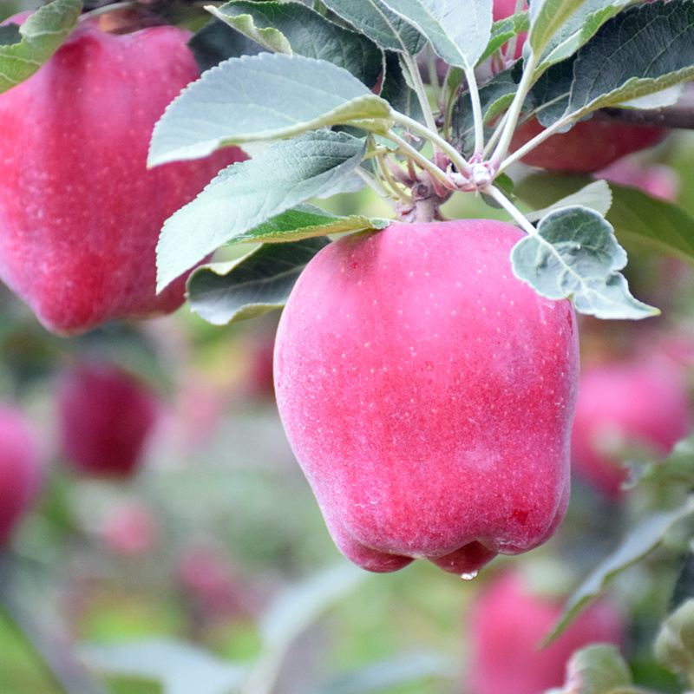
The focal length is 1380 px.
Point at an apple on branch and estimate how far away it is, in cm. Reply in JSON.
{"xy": [428, 396], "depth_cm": 33.5}
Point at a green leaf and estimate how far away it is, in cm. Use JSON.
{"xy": [259, 105], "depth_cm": 30.7}
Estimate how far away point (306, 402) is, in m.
0.351
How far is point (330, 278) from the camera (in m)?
0.351
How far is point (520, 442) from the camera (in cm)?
34.3
